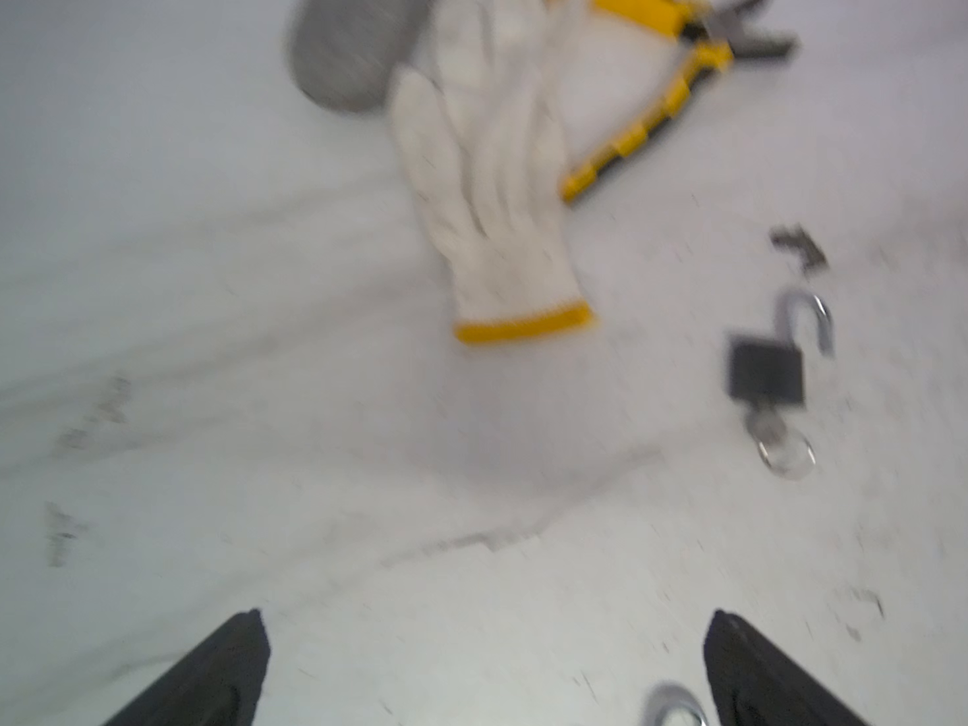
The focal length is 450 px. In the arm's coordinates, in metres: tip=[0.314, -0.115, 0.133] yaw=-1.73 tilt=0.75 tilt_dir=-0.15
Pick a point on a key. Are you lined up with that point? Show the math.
Key: at (769, 423)
Spot straight below the gripper: (487, 582)
Offset right in the picture: about 0.138 m
Offset up in the picture: about 0.067 m
Picture right, in the arm's axes = (cos(yaw), sin(yaw)) = (cos(-1.73), sin(-1.73)) = (-0.159, -0.987)
Picture up, in the arm's axes = (-sin(yaw), cos(yaw)) = (0.987, -0.159)
Move = offset right * picture right + offset up * picture up = 0.138 * (-0.159, -0.987) + 0.067 * (0.987, -0.159) = (0.044, -0.147) m
New position = tip + move = (0.314, -0.115) + (0.044, -0.147) = (0.358, -0.262) m
Distance to move = sqrt(0.044^2 + (-0.147)^2) = 0.153 m
Lined up (within 0.02 m)? 0.153 >= 0.02, so no
